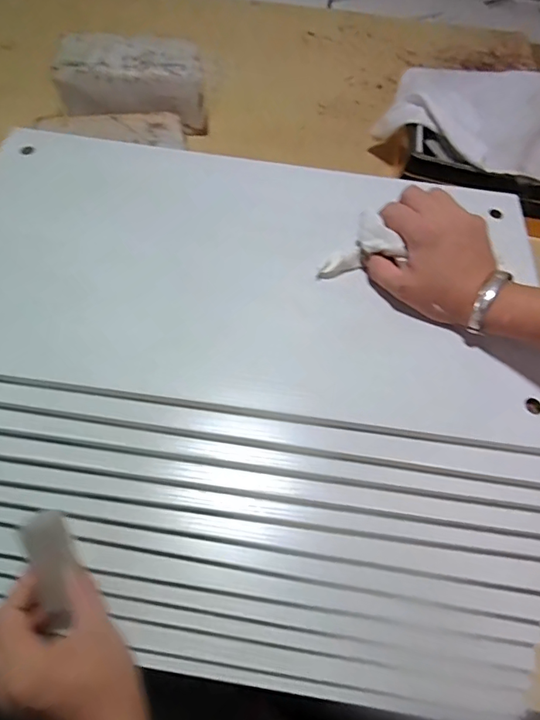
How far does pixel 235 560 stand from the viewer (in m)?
0.357

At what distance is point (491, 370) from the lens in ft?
1.211

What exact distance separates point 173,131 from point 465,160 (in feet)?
1.324

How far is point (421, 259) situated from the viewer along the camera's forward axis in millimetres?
363

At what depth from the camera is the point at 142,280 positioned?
418 mm

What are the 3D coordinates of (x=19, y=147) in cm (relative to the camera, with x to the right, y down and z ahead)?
(-26.6, -22.6, 46.2)

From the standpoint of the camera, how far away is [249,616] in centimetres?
36.1

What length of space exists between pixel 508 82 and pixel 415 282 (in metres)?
0.477

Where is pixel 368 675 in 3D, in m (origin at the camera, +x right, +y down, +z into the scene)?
(0.081, 0.260, 0.360)

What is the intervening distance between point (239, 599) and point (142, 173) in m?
0.413

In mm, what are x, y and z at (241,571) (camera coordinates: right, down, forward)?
(-24, 174, 359)

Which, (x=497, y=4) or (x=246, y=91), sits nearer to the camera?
(x=246, y=91)

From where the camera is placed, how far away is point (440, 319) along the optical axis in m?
0.373

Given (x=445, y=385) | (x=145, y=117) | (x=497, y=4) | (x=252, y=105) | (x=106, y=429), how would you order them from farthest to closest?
(x=497, y=4) > (x=252, y=105) > (x=145, y=117) > (x=445, y=385) > (x=106, y=429)

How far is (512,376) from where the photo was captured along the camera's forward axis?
1.193 feet

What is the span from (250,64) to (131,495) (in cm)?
79.7

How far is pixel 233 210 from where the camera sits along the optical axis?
44.3 cm

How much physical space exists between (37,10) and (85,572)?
1002 mm

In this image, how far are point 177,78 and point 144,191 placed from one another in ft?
0.980

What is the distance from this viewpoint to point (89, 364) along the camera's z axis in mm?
379

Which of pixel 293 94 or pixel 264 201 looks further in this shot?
pixel 293 94

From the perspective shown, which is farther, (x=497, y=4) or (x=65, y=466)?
(x=497, y=4)

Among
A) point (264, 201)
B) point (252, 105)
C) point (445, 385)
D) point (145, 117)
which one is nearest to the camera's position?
point (445, 385)
